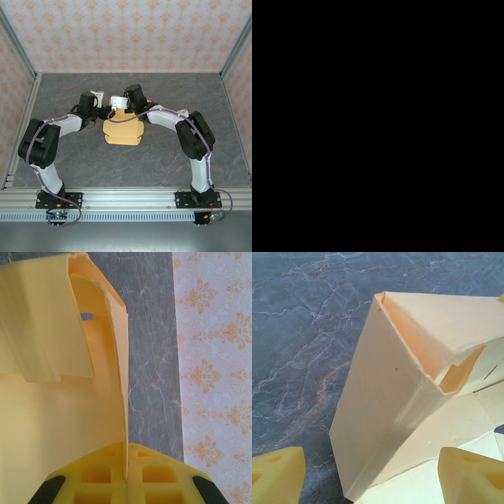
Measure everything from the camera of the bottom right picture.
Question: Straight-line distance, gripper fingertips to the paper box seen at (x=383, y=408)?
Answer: approximately 0.026 m

